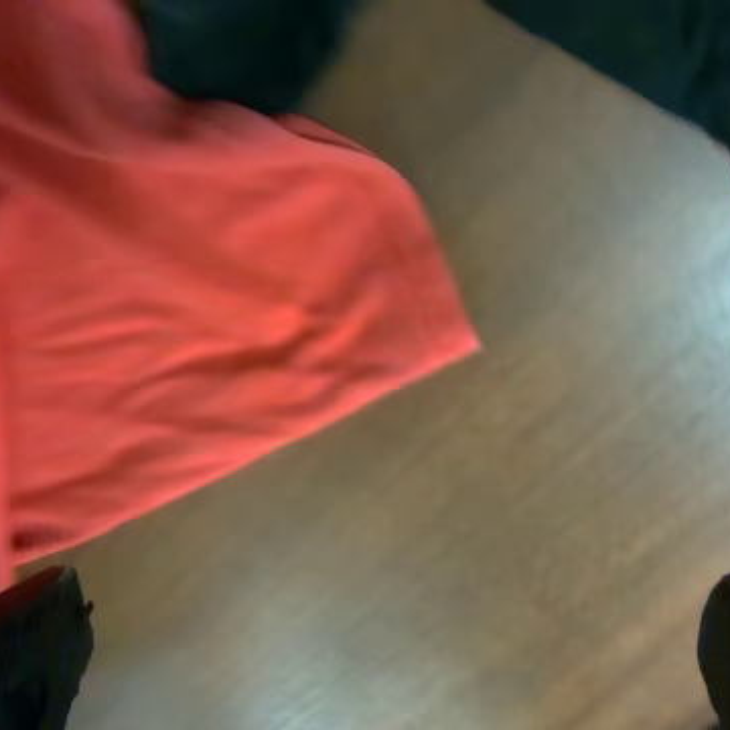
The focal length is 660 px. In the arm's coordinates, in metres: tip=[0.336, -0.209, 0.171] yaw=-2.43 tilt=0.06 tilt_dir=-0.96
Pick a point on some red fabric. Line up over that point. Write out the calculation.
Red fabric: at (100, 280)
Spot straight below the gripper: (393, 287)
Gap right in the image ≈ -0.116 m
Gap up in the image ≈ 0.001 m
Image right, in the arm's axes = (cos(yaw), sin(yaw)) = (cos(-2.43), sin(-2.43)) = (-0.757, -0.653)
Image up, in the arm's axes = (-sin(yaw), cos(yaw)) = (0.653, -0.757)
Move = gap right · image right + gap up · image up = -0.116 · (-0.757, -0.653) + 0.001 · (0.653, -0.757) = (0.088, 0.075) m
Goal = tip + move = (0.336, -0.209) + (0.088, 0.075) = (0.424, -0.134) m
Length of the move = √(0.088² + 0.075²) = 0.116 m
Already lined up (within 0.02 m)? 0.116 ≥ 0.02, so no
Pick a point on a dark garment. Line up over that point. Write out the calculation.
Dark garment: at (240, 51)
Spot straight below the gripper: (393, 287)
Gap right in the image ≈ -0.053 m
Gap up in the image ≈ 0.084 m
Image right, in the arm's axes = (cos(yaw), sin(yaw)) = (cos(-2.43), sin(-2.43)) = (-0.757, -0.653)
Image up, in the arm's axes = (-sin(yaw), cos(yaw)) = (0.653, -0.757)
Move = gap right · image right + gap up · image up = -0.053 · (-0.757, -0.653) + 0.084 · (0.653, -0.757) = (0.095, -0.029) m
Goal = tip + move = (0.336, -0.209) + (0.095, -0.029) = (0.431, -0.238) m
Length of the move = √(0.095² + (-0.029)²) = 0.099 m
Already lined up (within 0.02 m)? 0.099 ≥ 0.02, so no
